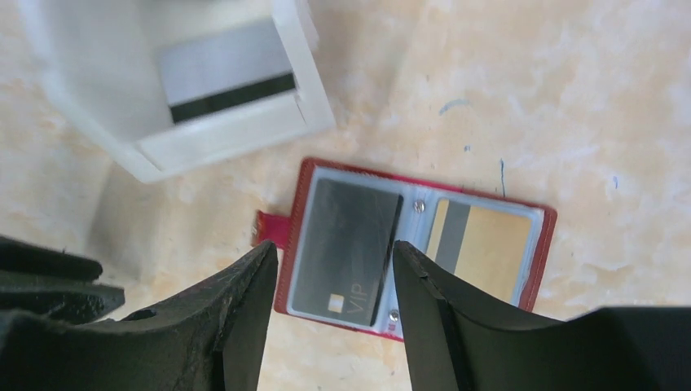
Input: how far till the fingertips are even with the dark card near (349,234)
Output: 1.7 in.
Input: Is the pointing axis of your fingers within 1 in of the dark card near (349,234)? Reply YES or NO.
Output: NO.
